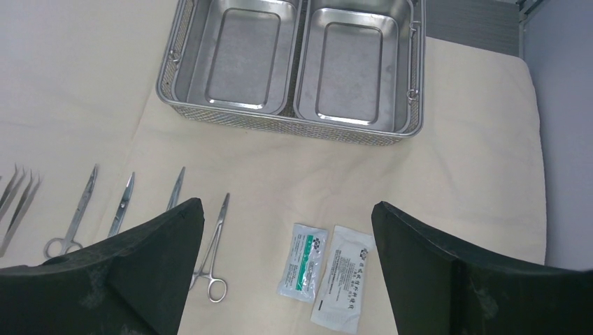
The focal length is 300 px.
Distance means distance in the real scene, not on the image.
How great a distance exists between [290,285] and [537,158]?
0.405m

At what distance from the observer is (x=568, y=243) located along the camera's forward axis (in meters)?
0.386

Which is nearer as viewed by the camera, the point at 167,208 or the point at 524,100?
the point at 167,208

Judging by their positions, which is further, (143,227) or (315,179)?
(315,179)

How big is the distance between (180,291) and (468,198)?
0.425m

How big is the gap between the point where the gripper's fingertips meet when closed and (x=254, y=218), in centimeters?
27.2

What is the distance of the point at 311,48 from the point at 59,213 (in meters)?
0.435

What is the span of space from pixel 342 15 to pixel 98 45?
395 millimetres

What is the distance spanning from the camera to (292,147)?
0.439 metres

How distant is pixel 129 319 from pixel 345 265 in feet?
1.128

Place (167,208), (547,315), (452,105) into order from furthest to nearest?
(452,105) > (167,208) > (547,315)

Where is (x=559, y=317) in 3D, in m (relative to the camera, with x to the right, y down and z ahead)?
(0.044, 0.024, 0.050)

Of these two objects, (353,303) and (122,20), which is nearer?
(353,303)

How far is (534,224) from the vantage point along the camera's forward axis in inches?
16.47

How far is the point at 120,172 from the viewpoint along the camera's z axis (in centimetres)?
42.5

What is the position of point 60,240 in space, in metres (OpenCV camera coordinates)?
(-0.310, 0.093, 0.399)

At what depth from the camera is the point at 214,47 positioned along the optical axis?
47.2 cm

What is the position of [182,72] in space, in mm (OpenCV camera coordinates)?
(-157, -141, 429)

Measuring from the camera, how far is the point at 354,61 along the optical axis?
475 mm

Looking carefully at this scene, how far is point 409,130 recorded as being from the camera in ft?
1.291

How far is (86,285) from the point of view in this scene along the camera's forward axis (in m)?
0.065

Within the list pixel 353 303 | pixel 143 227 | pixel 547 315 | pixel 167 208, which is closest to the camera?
pixel 547 315

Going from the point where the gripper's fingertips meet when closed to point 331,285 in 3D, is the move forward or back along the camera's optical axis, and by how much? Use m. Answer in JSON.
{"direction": "forward", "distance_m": 0.239}

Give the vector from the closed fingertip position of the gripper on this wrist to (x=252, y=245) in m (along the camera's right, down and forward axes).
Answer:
(-0.050, 0.081, 0.255)

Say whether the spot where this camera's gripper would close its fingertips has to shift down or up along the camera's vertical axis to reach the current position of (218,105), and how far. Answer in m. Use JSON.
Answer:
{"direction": "up", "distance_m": 0.116}

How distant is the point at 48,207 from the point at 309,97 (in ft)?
1.303

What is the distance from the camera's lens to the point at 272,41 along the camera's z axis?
479mm
